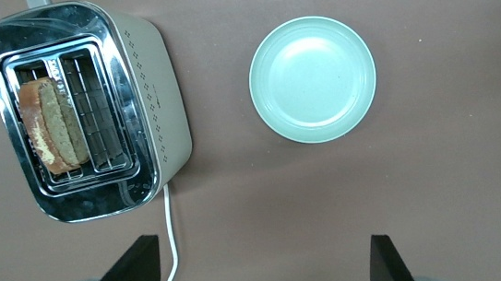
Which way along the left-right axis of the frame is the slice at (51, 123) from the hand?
left
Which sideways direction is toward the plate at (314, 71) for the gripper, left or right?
right
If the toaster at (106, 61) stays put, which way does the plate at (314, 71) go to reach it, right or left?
left
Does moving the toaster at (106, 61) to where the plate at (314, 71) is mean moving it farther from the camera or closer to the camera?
farther
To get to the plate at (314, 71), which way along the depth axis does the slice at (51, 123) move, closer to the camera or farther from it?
farther
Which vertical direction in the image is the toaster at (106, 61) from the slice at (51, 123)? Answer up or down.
up
